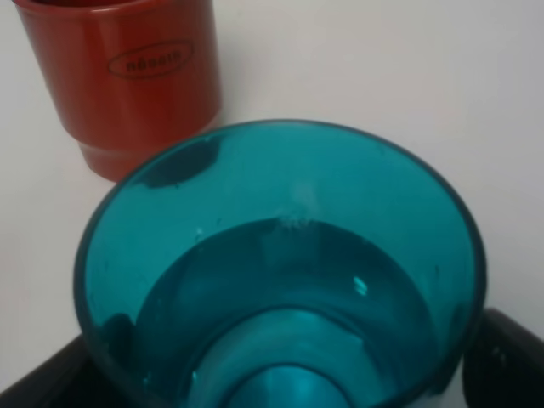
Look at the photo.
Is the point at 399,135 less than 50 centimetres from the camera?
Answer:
Yes.
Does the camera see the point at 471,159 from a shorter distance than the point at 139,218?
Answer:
No.
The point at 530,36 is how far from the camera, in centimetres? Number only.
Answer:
33.8
